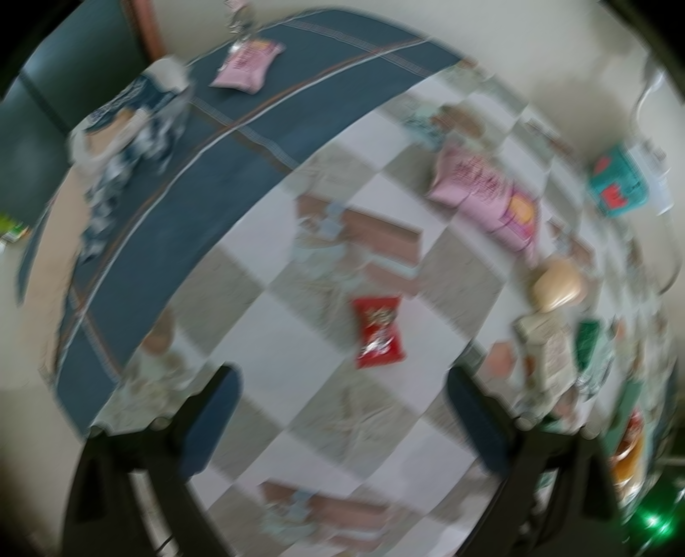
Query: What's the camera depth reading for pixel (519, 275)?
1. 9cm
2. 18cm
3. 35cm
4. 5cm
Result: 2
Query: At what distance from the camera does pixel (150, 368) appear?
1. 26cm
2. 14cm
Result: 2
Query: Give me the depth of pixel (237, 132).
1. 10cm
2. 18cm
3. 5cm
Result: 2
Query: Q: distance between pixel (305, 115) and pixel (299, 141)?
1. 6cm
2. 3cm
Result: 2
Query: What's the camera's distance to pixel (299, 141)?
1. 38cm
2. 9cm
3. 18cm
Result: 3
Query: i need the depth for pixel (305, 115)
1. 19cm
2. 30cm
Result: 1
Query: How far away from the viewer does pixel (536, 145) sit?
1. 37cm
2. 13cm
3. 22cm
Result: 3
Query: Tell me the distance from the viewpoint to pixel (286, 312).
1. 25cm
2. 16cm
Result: 2
